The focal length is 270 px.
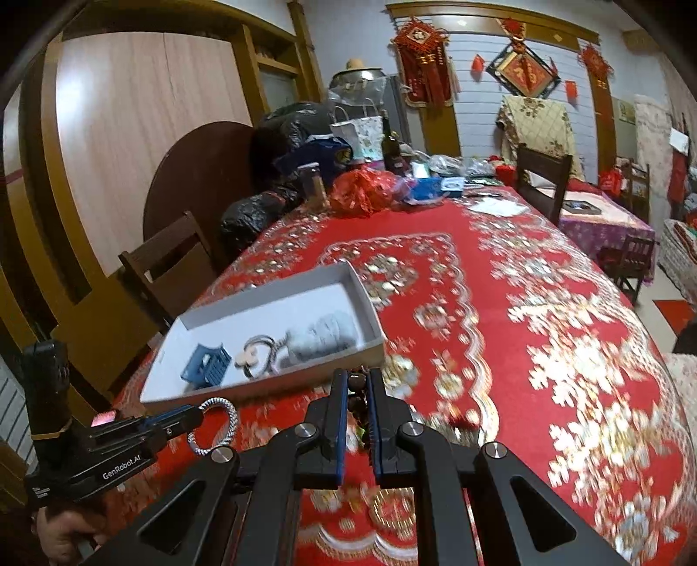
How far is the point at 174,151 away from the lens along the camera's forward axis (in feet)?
2.984

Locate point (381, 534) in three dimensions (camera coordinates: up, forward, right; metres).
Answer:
(-0.171, 0.150, 0.023)

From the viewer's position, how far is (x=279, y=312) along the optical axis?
427 mm

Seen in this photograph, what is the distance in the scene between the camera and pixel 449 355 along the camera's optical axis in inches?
11.15

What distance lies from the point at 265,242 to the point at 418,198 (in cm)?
47.2

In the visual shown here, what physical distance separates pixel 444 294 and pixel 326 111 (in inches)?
58.69

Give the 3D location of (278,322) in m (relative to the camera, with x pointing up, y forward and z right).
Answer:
(-0.020, 0.405, -0.112)

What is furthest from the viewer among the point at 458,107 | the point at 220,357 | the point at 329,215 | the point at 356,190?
the point at 458,107

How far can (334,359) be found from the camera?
0.276m

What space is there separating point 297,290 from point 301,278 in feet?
0.072

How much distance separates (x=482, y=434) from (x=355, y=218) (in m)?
0.683

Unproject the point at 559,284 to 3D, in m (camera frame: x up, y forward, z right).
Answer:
(0.040, 0.328, 0.329)

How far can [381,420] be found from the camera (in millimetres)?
82

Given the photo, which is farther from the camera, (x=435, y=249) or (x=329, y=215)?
(x=329, y=215)

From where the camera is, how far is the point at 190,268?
2.969ft

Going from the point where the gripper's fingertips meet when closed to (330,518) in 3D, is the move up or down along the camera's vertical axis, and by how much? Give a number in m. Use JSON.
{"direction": "down", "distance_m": 0.132}

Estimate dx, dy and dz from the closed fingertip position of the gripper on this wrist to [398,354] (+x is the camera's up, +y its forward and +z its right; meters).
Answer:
(-0.015, 0.173, 0.054)

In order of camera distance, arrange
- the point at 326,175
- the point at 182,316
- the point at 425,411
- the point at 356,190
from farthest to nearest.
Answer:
the point at 326,175
the point at 356,190
the point at 182,316
the point at 425,411

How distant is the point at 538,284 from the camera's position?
1.123ft

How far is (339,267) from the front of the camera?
1.478 feet

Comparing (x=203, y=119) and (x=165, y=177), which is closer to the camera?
(x=165, y=177)

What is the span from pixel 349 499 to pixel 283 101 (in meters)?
2.559

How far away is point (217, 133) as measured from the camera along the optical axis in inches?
43.81

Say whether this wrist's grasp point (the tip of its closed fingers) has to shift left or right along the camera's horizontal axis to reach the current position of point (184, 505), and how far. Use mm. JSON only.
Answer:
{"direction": "left", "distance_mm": 44}

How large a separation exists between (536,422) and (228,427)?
0.319 m

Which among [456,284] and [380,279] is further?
[380,279]

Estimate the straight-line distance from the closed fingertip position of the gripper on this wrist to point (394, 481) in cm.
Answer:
6.8
